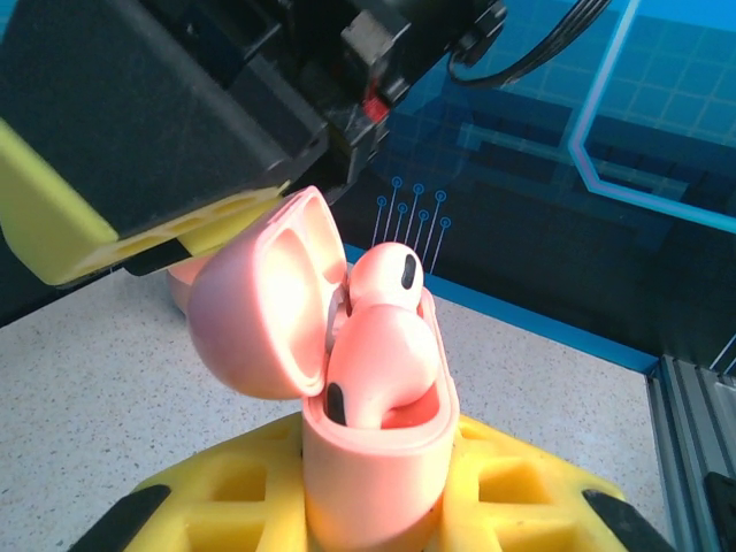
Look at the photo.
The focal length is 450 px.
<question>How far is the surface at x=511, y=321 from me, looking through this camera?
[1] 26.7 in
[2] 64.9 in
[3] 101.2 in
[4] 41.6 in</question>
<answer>[1] 26.7 in</answer>
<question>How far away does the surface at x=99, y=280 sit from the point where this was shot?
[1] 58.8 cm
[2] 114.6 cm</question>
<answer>[1] 58.8 cm</answer>
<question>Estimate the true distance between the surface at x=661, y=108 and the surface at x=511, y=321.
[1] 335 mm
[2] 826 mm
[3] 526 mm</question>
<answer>[1] 335 mm</answer>
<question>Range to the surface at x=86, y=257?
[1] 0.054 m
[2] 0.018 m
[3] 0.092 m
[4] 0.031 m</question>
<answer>[3] 0.092 m</answer>
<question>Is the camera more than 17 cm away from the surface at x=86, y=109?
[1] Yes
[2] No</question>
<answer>[2] No</answer>
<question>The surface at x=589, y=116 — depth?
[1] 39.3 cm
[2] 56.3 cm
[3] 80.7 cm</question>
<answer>[2] 56.3 cm</answer>
